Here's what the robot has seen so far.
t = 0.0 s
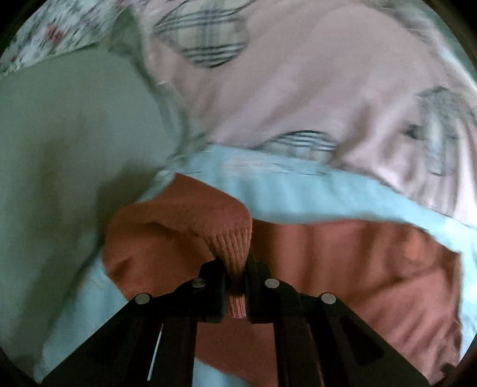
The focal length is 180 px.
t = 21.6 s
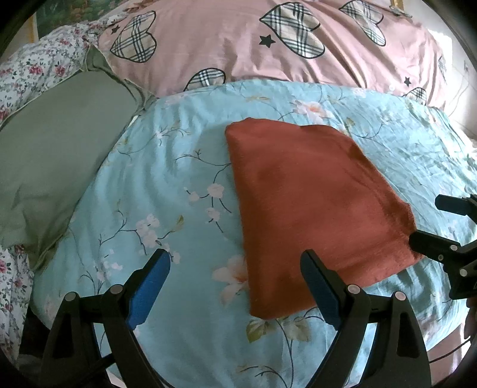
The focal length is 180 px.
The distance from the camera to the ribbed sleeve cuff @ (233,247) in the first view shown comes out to 3.5 inches.
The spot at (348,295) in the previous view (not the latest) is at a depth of 6.3 inches.
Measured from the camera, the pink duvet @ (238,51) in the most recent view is 15.7 inches away.
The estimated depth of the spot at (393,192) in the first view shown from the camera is 10.1 inches.
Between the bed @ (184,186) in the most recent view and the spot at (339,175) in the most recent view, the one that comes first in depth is the spot at (339,175) in the most recent view.
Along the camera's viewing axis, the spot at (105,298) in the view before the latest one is 5.7 inches out.
